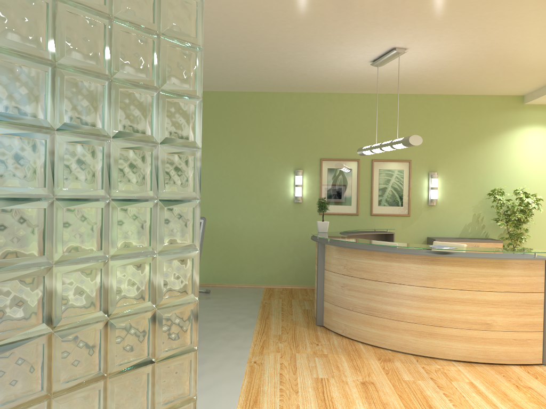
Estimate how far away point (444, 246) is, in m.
4.94
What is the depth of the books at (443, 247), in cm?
482.1
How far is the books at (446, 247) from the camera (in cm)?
495.5
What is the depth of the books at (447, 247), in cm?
496.7
